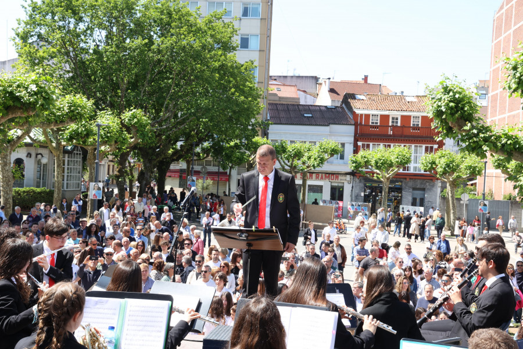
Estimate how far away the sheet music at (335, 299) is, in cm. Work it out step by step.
Edges: (326, 298), (344, 298)
Actual size across the line of sight ≈ 18.3 cm
Size in pixels = 344 − 326 = 18 px
Focal length ≈ 490 px
Distance from the camera = focal length × actual size ÷ size in pixels = 490 × 18.3 ÷ 18 = 498.2 cm
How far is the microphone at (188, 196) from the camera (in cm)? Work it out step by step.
Edges: (195, 187), (181, 207)
Actual size across the line of sight ≈ 42.5 cm
Size in pixels = √((195 − 181)² + (207 − 187)²) = 24 px
Distance from the camera = focal length × actual size ÷ size in pixels = 490 × 42.5 ÷ 24 = 867.7 cm
